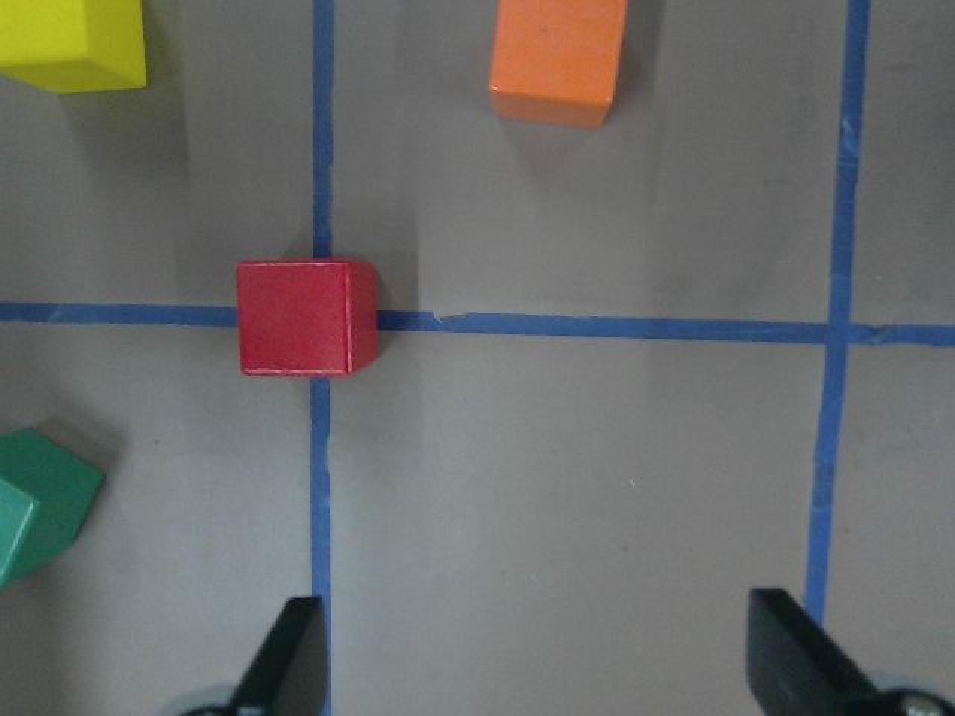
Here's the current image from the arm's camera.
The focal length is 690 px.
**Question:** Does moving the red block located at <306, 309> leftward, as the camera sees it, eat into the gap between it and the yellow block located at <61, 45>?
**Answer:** Yes.

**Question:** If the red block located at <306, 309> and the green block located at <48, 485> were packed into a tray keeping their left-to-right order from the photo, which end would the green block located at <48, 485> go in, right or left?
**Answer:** Left.

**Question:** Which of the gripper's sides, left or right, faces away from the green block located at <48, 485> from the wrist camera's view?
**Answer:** Right.

